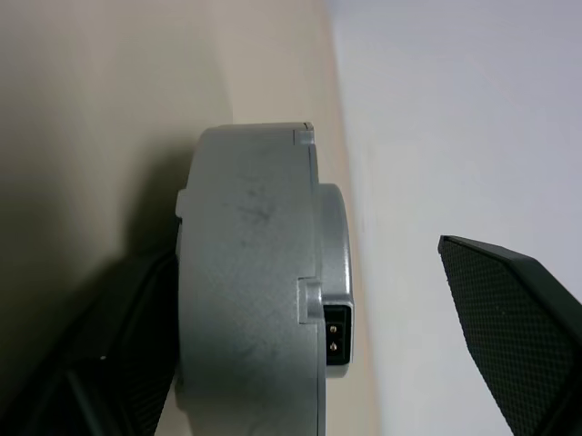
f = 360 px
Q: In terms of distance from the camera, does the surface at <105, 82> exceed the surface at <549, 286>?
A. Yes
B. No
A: A
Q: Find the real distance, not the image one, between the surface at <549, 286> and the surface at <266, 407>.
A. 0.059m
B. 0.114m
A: A
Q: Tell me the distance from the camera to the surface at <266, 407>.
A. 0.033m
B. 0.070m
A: B
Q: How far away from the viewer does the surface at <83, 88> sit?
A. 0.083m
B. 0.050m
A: A
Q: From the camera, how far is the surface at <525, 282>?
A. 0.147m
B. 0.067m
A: B
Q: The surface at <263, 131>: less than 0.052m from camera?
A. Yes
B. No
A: B
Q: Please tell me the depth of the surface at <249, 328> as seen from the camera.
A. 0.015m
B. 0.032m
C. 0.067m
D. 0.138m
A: C
